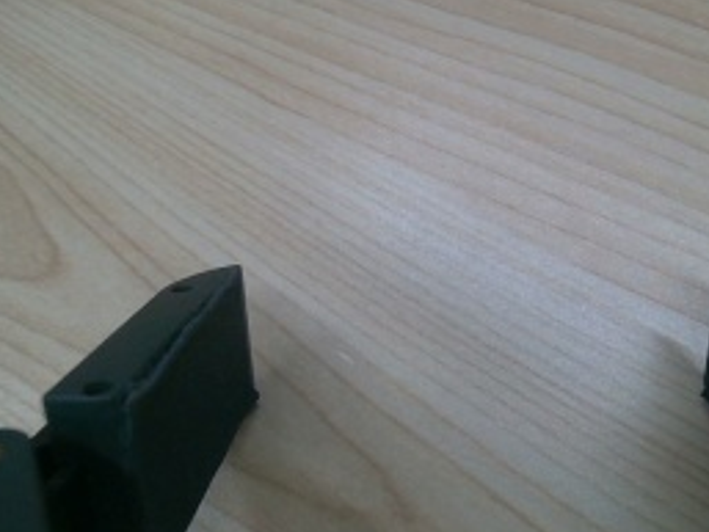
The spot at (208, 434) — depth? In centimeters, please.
7.3 cm
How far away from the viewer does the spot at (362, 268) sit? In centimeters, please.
11.9 cm
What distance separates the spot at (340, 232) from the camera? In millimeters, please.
123 mm
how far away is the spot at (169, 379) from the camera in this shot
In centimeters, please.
6.4 cm
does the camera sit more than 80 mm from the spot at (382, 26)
Yes
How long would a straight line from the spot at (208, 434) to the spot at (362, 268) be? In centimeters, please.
5.3 cm
